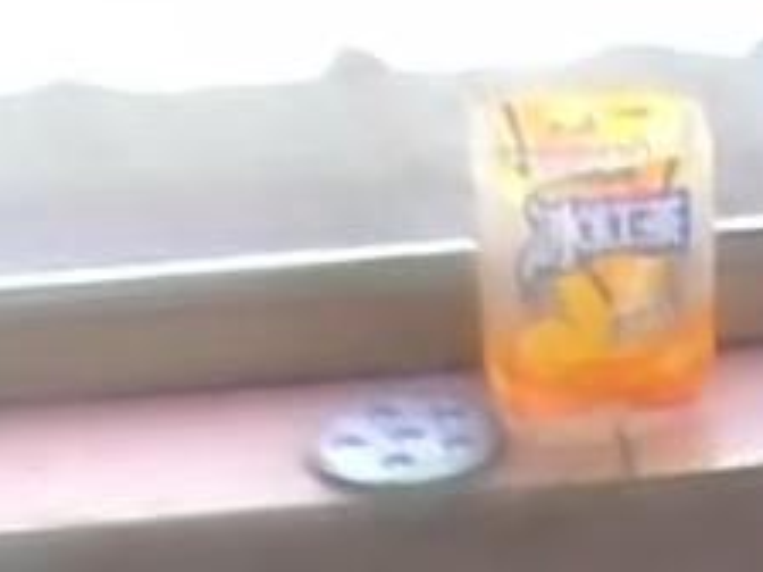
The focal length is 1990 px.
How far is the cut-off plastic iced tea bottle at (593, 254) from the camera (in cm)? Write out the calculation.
Opposite edges: (593, 88), (593, 409)
Real span: about 14.4 cm
Span in the image = 409 - 88 = 321 px
Distance from the camera = focal length * real span / span in the image = 1990 * 14.4 / 321 = 89.3 cm
